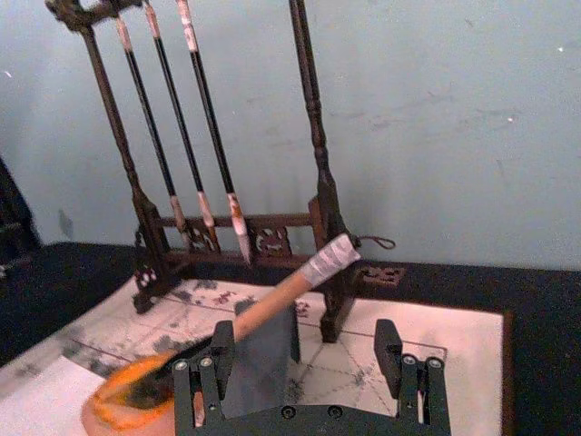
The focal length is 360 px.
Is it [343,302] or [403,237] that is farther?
[403,237]

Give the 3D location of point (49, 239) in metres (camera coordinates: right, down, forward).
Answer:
(-0.596, 0.052, 0.885)

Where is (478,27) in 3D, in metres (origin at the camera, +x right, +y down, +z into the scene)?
(0.169, -0.170, 0.315)

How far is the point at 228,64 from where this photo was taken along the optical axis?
45.1 centimetres

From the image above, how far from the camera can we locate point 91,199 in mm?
723

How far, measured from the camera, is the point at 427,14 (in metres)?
0.329

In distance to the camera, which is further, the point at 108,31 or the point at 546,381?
the point at 108,31

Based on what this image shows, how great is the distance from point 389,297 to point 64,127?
659 mm

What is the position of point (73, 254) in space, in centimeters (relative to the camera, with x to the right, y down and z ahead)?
(-44.9, 7.6, 74.0)

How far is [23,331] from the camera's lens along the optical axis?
1.539 feet

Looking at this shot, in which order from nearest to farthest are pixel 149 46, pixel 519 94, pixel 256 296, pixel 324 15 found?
pixel 519 94 → pixel 324 15 → pixel 256 296 → pixel 149 46

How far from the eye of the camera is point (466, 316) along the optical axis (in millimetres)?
317

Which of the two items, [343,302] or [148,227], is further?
[148,227]

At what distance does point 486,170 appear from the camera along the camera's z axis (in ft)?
1.168

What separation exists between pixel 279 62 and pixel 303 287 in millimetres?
312

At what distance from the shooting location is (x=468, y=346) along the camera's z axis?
0.933ft

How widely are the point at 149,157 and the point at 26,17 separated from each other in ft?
1.056

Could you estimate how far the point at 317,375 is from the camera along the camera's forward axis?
0.948 feet

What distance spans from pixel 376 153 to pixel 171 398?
313mm

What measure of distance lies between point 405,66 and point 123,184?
1.681ft

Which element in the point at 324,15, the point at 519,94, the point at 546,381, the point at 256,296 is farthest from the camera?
the point at 256,296

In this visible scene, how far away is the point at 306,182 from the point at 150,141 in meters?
0.271

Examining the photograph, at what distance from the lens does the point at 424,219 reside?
15.98 inches
